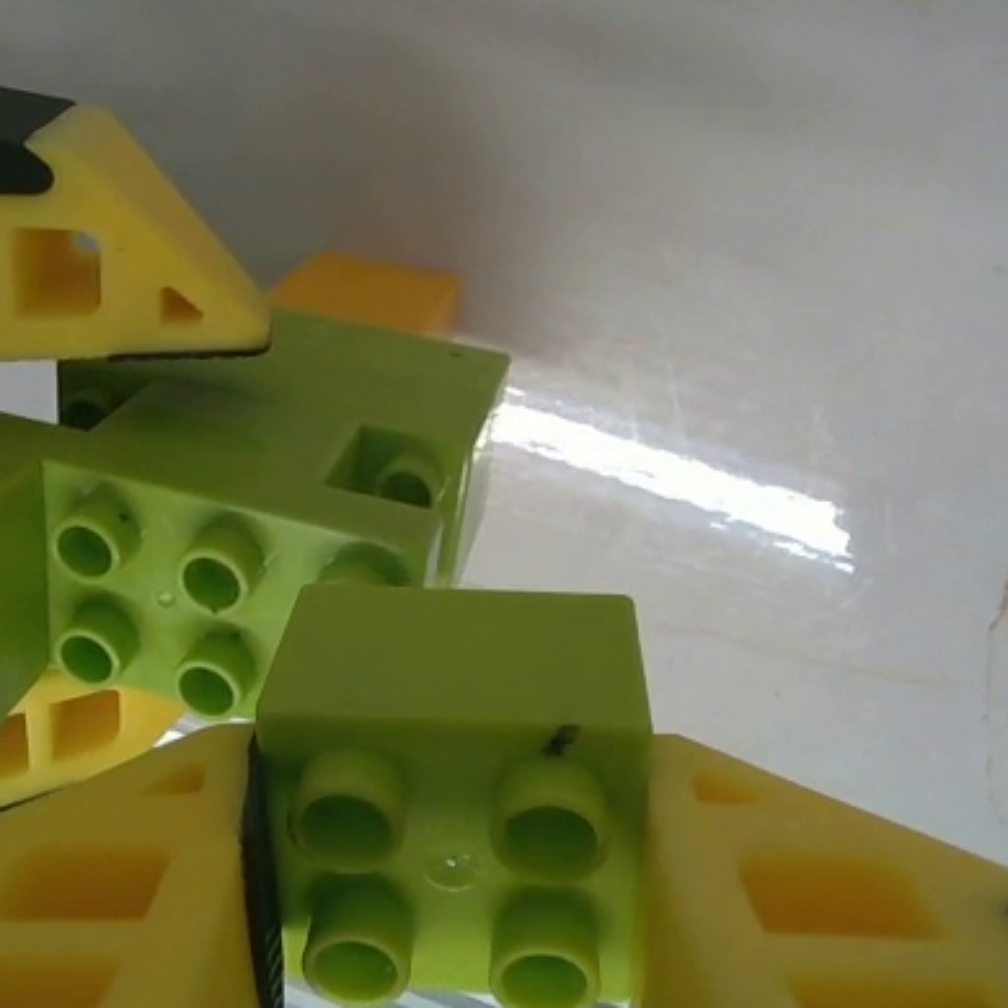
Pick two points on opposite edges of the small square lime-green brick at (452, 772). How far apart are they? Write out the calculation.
Physical size ≈ 3.5 cm
Endpoints: (442, 988), (461, 591)
Size in pixels = √((461 − 442)² + (988 − 591)²) = 397 px
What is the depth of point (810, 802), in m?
0.08
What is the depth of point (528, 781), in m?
0.08
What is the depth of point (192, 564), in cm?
11.9
